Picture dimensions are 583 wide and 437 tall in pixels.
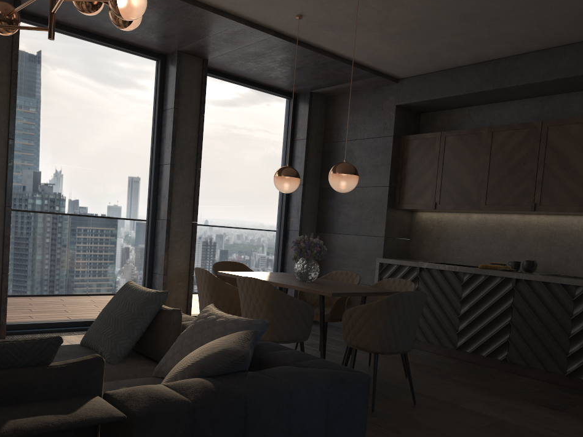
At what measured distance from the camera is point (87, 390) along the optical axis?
5.73 ft

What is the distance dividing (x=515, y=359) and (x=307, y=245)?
2338 mm

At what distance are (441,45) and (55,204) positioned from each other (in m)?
4.06

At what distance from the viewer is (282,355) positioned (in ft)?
8.14

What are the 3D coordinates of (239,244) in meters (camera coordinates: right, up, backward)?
(-0.66, -0.33, -6.89)

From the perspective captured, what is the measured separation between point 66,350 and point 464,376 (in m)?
3.38

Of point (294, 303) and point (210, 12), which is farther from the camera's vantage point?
point (210, 12)

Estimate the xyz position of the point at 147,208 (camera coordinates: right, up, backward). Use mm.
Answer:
(-1601, 111, -6068)

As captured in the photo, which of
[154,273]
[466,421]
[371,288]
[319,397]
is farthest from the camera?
[154,273]

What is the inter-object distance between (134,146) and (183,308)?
185cm

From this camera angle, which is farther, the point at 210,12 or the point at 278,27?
the point at 278,27

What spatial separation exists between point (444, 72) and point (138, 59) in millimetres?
3299

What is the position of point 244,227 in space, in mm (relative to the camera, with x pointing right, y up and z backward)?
(-599, -121, -6930)

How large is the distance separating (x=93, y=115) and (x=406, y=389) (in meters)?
4.07

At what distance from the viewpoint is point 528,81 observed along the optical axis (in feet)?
17.4

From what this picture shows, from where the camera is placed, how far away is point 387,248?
6503mm

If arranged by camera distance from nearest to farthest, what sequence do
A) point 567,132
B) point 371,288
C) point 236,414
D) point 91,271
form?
point 236,414 < point 371,288 < point 567,132 < point 91,271

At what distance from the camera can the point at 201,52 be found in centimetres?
597

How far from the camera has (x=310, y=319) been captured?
386 centimetres

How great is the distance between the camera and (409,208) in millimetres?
6389

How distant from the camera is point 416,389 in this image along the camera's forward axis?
13.8 feet

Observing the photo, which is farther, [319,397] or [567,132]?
[567,132]

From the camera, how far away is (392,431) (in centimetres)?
321
